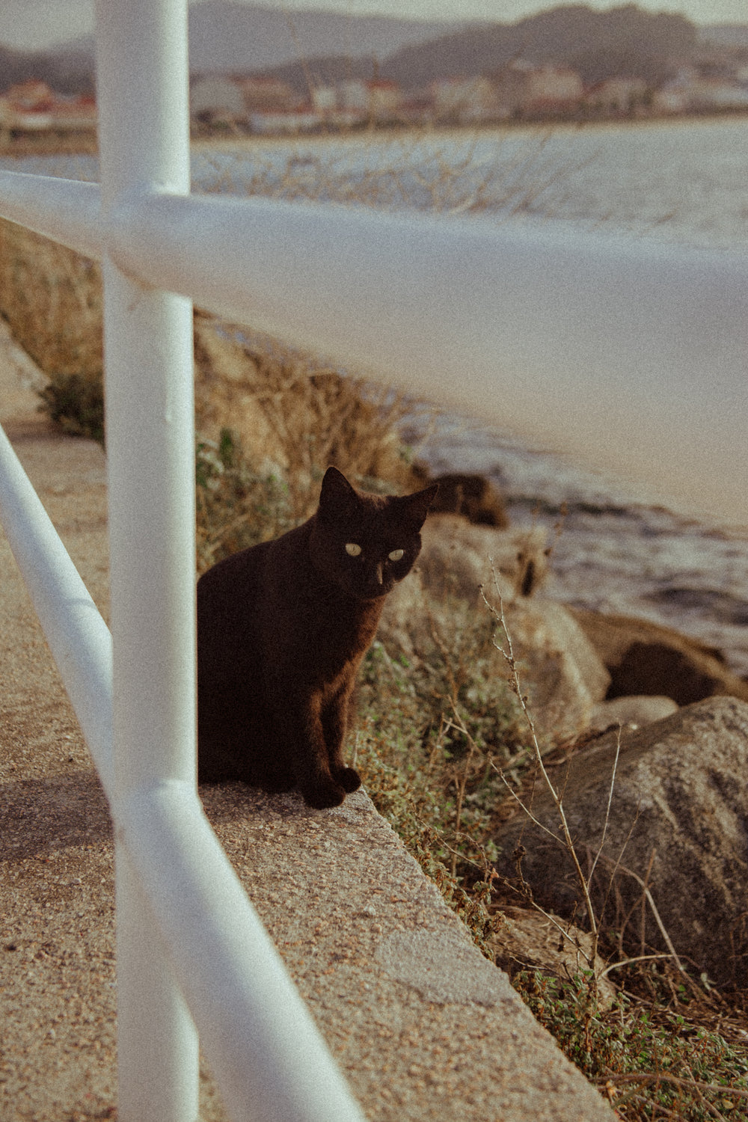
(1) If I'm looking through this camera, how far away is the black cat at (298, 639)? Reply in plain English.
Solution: The black cat at (298, 639) appears at a camera distance of 1.60 metres.
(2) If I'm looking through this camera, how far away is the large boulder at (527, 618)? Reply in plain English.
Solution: The large boulder at (527, 618) appears at a camera distance of 2.74 metres.
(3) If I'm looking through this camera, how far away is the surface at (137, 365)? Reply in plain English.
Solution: The surface at (137, 365) appears at a camera distance of 1.16 metres.
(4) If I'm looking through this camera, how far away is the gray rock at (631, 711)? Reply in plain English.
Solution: The gray rock at (631, 711) appears at a camera distance of 2.71 metres.
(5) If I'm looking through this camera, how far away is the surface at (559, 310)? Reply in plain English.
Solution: The surface at (559, 310) appears at a camera distance of 0.99 metres.
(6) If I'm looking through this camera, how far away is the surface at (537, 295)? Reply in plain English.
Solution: The surface at (537, 295) appears at a camera distance of 1.00 metres.
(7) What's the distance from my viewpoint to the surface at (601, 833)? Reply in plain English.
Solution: The surface at (601, 833) lies at roughly 1.91 metres from the camera.
